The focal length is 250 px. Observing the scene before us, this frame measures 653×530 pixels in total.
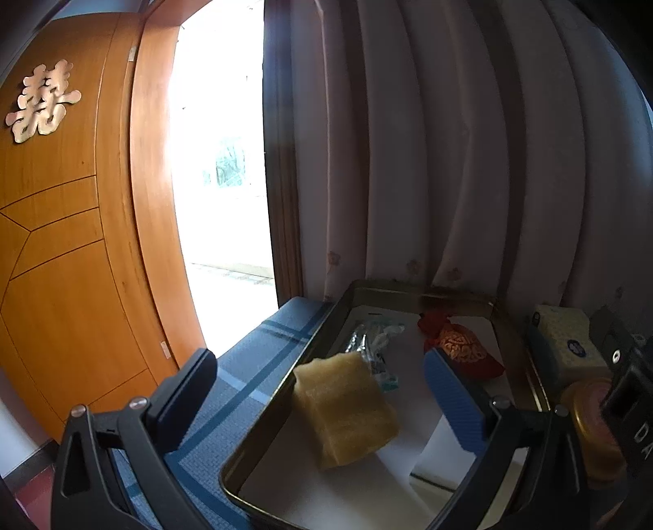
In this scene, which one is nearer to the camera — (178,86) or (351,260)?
(351,260)

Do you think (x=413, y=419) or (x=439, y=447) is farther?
(x=413, y=419)

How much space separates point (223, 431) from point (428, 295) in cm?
26.4

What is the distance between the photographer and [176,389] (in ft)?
0.230

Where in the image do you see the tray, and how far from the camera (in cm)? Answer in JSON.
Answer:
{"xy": [518, 346], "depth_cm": 16.9}

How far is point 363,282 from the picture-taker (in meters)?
0.314

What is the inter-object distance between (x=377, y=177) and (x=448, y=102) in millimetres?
126

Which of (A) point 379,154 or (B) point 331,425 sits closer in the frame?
(B) point 331,425

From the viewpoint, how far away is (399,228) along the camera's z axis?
271 mm

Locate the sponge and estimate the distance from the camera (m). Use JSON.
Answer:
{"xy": [345, 411], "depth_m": 0.118}

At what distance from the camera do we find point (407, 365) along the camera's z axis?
0.218 m

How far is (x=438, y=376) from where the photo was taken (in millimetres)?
90

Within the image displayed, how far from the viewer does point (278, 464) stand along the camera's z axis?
0.130 metres

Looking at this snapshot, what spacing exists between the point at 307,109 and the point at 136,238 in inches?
32.54

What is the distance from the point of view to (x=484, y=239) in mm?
232

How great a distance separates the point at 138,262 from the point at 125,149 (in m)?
0.451

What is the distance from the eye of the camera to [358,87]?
21.0cm

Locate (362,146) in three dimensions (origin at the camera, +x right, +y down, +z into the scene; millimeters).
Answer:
(46, -145, 244)

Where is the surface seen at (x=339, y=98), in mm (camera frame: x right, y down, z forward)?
(21, -192, 216)
